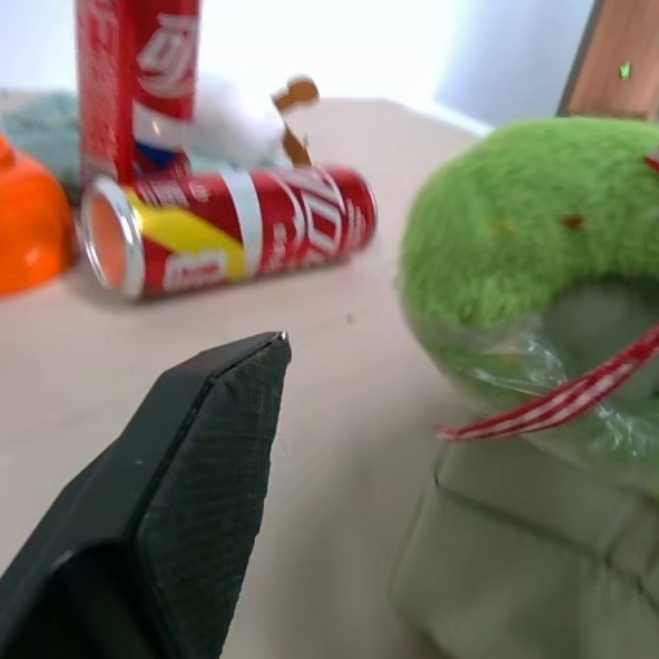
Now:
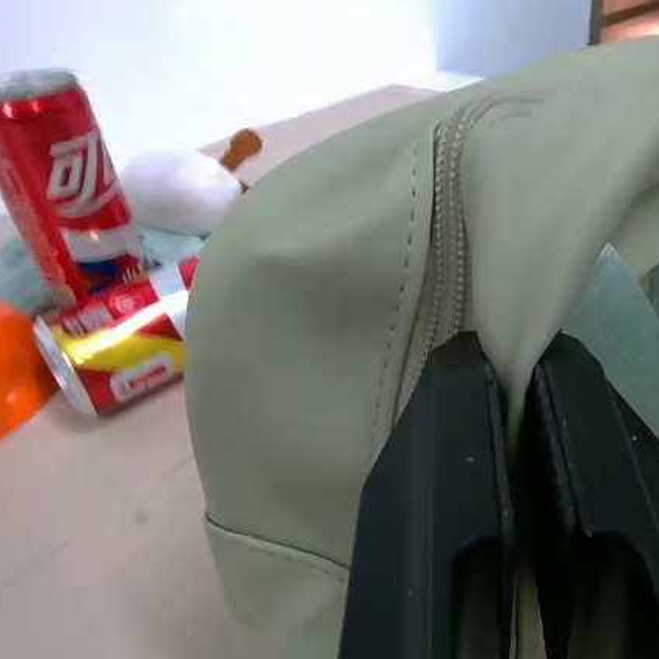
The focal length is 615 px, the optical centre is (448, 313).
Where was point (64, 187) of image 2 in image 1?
[157, 61]
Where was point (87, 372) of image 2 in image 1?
[151, 244]
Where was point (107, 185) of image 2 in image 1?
[192, 77]
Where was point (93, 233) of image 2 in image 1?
[158, 120]
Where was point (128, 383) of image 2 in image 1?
[182, 271]
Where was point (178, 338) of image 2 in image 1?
[239, 242]
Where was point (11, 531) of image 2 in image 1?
[39, 386]
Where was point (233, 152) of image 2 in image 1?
[290, 93]
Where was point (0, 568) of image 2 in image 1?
[33, 418]
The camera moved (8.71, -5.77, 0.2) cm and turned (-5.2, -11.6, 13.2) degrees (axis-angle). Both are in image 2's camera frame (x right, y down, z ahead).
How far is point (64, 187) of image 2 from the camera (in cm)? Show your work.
In image 1: (157, 61)
Lens distortion: too large to triangulate
Depth by eye ~ 31.3 cm
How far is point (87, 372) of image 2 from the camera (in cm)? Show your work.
In image 1: (151, 244)
Lens distortion: too large to triangulate
Depth by eye ~ 28.0 cm
